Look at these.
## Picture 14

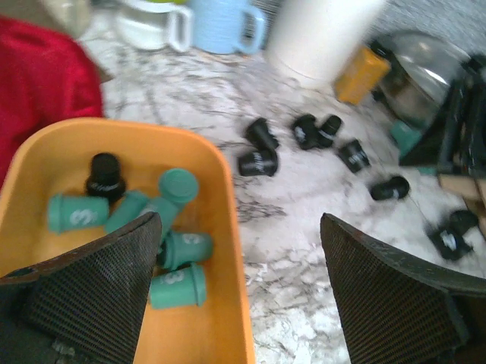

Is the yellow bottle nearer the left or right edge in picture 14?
right
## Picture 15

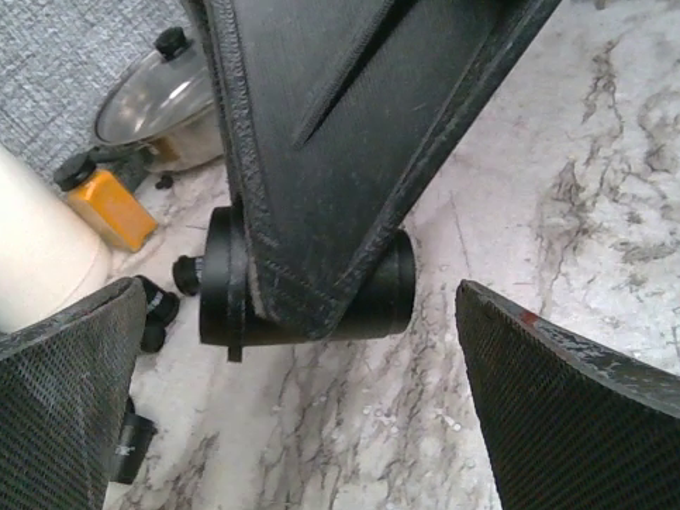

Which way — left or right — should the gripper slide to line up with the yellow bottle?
left
